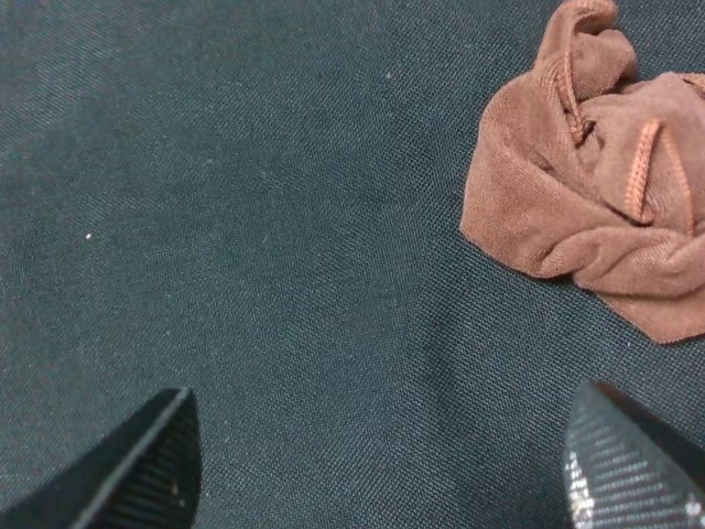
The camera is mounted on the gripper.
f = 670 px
**I'm wondering how far the spot at pixel x=423, y=279 is from the spot at pixel x=518, y=90. In inches, please. Answer in JSON.**
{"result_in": 3.6}

**From where this photo was taken, how far away is the spot at pixel x=392, y=32? In inches, please. Answer in JSON.**
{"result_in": 12.9}

**Need depth of the red-brown cloth @ x=599, y=177 from the camera. In inches, please. Answer in JSON.**
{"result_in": 10.3}

**how far away is the spot at pixel x=182, y=64 from the camera in this shot
In inches, please. Answer in JSON.**
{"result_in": 13.3}

**In this picture, how far from the camera is the spot at pixel x=423, y=279? In inches, please. Answer in JSON.**
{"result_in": 12.3}

**hey which is further back, the spot at pixel x=115, y=154 or the spot at pixel x=518, y=90
Answer in JSON.**
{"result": "spot at pixel x=115, y=154"}

